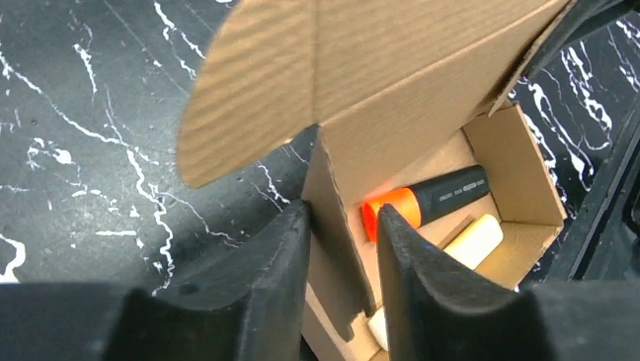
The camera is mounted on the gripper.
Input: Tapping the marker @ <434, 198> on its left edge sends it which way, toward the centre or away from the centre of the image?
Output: away from the centre
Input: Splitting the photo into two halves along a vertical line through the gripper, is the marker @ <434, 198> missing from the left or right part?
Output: left
